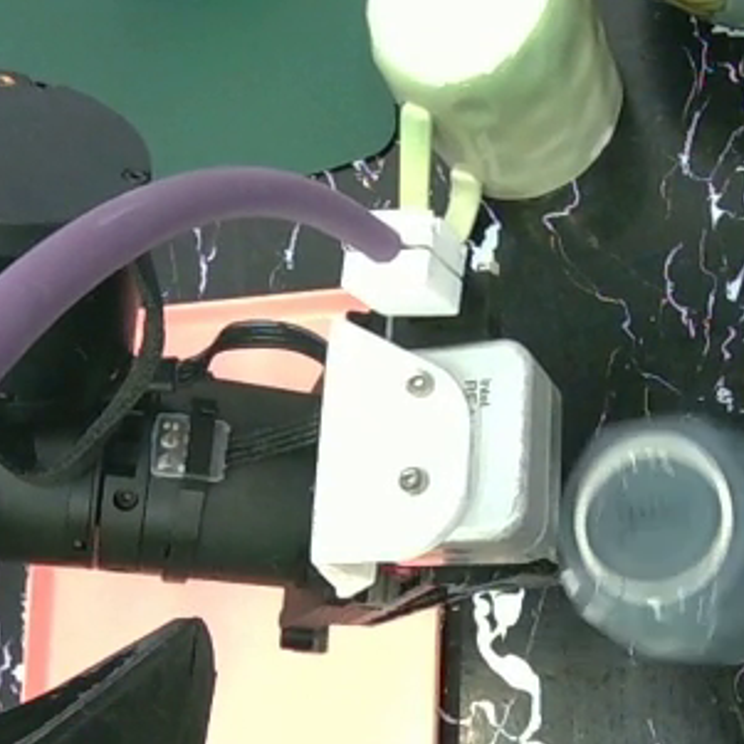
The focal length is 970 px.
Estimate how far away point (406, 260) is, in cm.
19.3
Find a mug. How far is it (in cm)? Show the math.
Pixel: (488, 35)
Opposite edges: (397, 98), (591, 1)
Size in the image = sqrt((591 - 397)^2 + (98 - 1)^2) = 217 px
Actual size: about 8.0 cm
Depth = focal length * actual size / size in the image = 970 * 8.0 / 217 = 35.8 cm
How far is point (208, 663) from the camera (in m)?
0.15
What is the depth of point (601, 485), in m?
0.29
